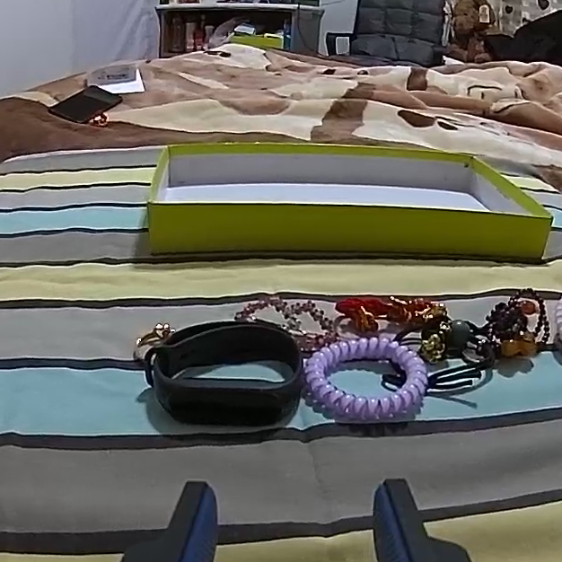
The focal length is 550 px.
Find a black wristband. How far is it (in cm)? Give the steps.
Pixel: (227, 342)
Opposite edges: (145, 373), (302, 373)
Size in pixels = 302 - 145 = 157 px
Real size ≈ 6.8 cm
Depth = focal length · real size / size in pixels = 550 · 6.8 / 157 = 23.8 cm
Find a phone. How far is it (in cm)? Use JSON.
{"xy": [83, 108], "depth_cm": 89.5}
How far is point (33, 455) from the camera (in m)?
0.192
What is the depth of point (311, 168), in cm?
45.9
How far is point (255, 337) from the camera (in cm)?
24.8
